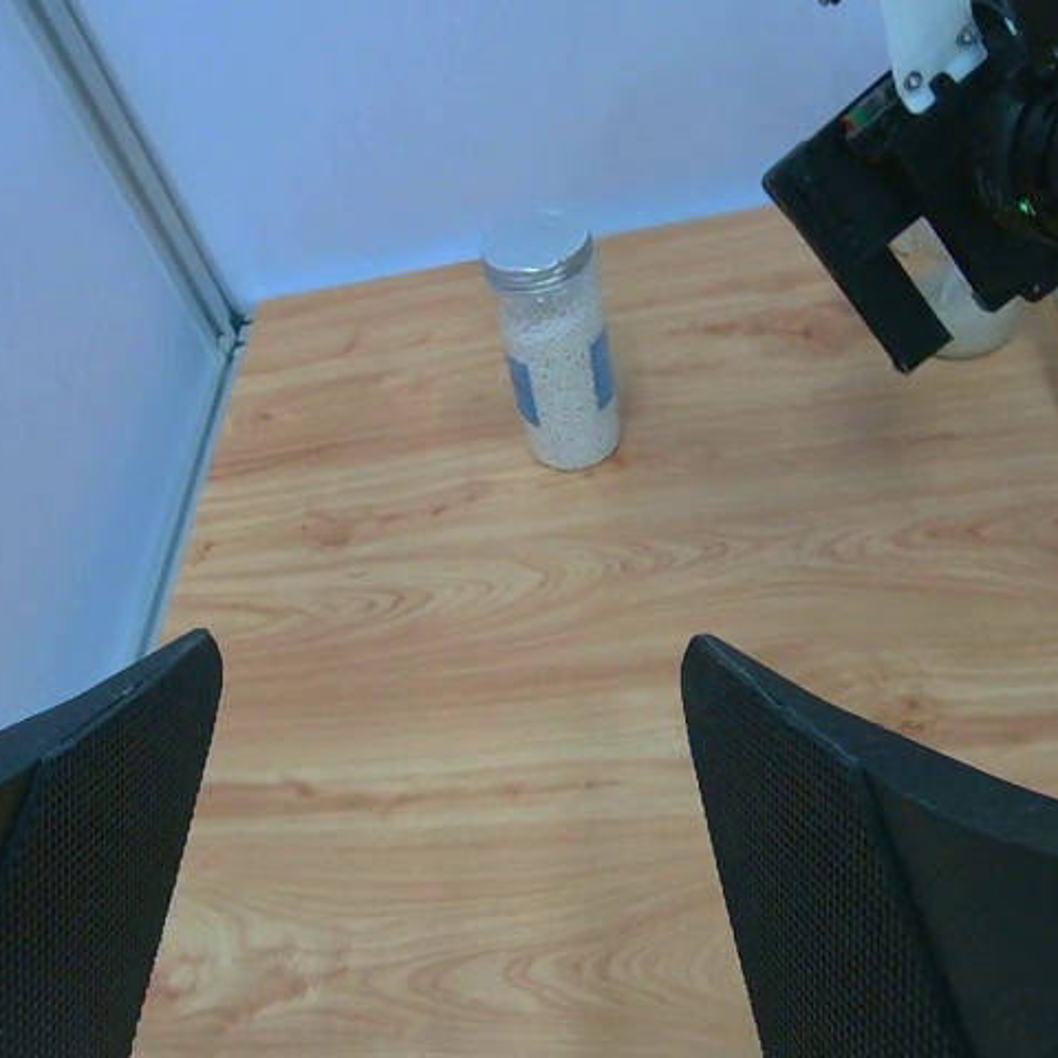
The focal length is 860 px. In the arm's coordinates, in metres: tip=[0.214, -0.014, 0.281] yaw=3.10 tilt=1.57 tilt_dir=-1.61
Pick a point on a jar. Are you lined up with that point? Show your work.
Jar: at (538, 258)
Spot straight below the gripper: (618, 1005)
Offset right in the picture: about 0.011 m (as if seen from straight overhead; perspective puts the point's pixel left of the landing spot)
Offset up in the picture: about 0.306 m
Picture right, in the arm's axes = (cos(yaw), sin(yaw)) = (cos(3.10), sin(3.10)) = (-0.999, 0.042)
Picture up, in the arm's axes = (-sin(yaw), cos(yaw)) = (-0.042, -0.999)
Move = offset right * picture right + offset up * picture up = 0.011 * (-0.999, 0.042) + 0.306 * (-0.042, -0.999) = (-0.024, -0.305) m
Target = tip + move = (0.214, -0.014) + (-0.024, -0.305) = (0.190, -0.319) m
Length of the move = sqrt((-0.024)^2 + (-0.305)^2) = 0.306 m
Lined up (within 0.02 m)? 0.306 >= 0.02, so no
